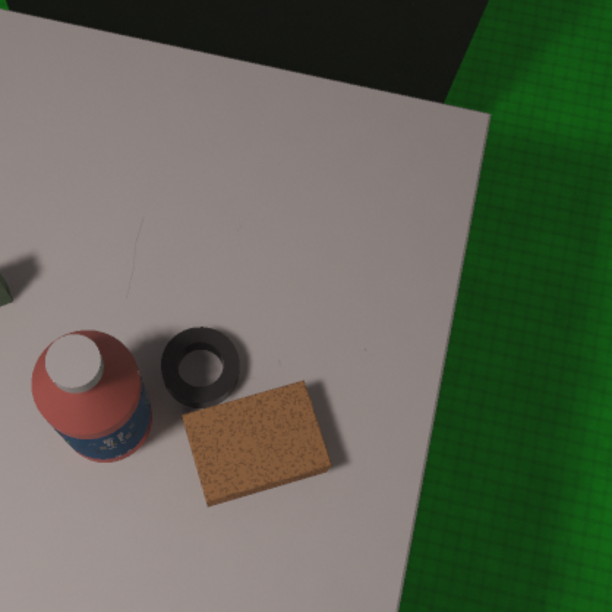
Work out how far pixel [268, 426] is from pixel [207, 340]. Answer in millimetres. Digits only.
77
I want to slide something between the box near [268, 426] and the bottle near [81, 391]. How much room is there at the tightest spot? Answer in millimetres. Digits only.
22
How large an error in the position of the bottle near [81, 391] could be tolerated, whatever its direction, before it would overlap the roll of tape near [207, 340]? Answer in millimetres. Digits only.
15
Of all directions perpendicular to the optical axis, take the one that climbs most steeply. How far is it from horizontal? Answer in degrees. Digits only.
20
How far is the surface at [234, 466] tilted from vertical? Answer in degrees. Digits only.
90
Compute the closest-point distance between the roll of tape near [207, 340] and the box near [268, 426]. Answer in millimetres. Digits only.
6
